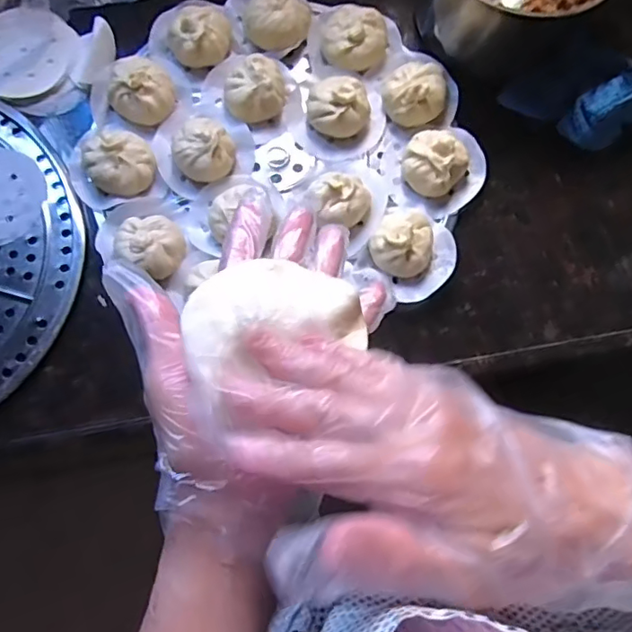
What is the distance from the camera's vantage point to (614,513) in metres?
0.206

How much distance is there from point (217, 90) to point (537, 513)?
491mm

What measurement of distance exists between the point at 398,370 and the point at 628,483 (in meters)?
0.097

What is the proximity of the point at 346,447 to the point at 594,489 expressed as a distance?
9.4 cm

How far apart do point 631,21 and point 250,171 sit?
0.427 meters

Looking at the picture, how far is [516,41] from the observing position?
21.74 inches

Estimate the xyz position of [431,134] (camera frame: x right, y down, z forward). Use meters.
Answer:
(0.106, -0.167, 0.516)

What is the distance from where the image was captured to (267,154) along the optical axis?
538mm

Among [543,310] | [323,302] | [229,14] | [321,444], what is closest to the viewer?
[321,444]

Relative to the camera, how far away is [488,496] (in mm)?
196

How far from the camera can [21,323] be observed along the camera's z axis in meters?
0.482

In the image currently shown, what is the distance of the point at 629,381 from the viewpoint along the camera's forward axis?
1.786 feet

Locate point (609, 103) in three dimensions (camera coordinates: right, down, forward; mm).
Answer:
(269, -195, 520)

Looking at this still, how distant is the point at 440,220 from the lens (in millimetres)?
527

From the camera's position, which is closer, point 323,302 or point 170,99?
point 323,302

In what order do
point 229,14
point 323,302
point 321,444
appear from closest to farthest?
point 321,444, point 323,302, point 229,14

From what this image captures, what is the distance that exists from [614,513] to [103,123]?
1.737 feet

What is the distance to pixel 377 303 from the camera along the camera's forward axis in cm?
31.8

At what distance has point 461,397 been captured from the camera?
0.737 ft

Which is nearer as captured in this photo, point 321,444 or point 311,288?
point 321,444

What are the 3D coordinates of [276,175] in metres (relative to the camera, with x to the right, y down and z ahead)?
(-0.038, -0.135, 0.535)

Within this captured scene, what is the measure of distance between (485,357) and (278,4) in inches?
15.39
